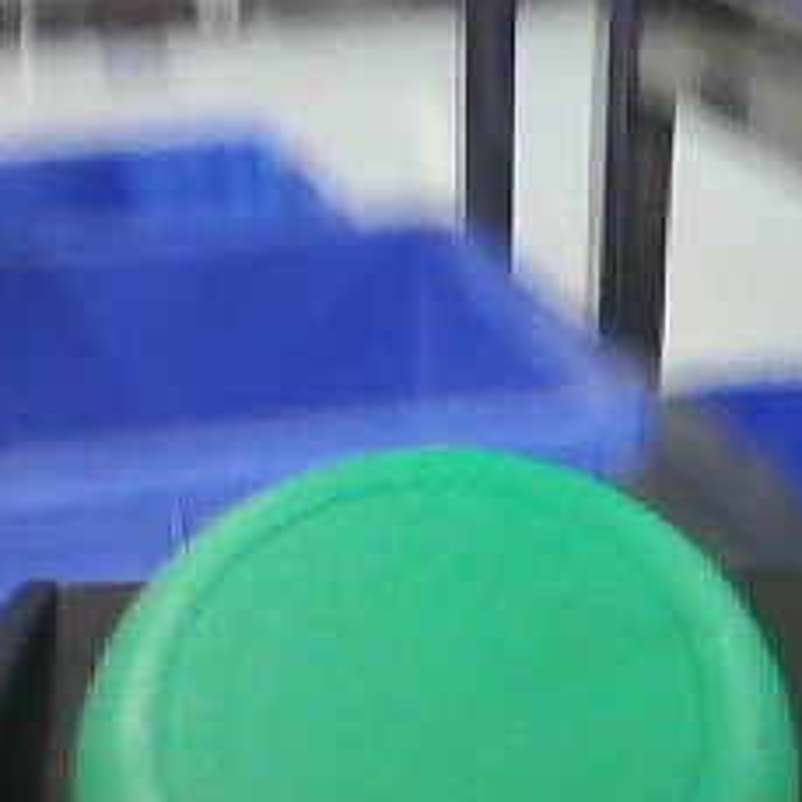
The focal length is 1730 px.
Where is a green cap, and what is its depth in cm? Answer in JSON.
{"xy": [432, 782], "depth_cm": 8.4}
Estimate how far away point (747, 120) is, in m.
0.947
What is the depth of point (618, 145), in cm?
119.6
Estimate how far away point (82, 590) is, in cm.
12.0
